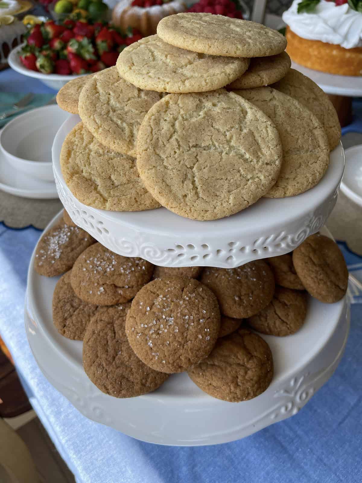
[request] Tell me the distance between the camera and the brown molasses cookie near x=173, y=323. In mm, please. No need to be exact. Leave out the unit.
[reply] 451
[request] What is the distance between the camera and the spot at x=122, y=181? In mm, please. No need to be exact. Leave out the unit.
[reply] 398
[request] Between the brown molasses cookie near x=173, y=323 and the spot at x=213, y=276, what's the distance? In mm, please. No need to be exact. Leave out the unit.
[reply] 65
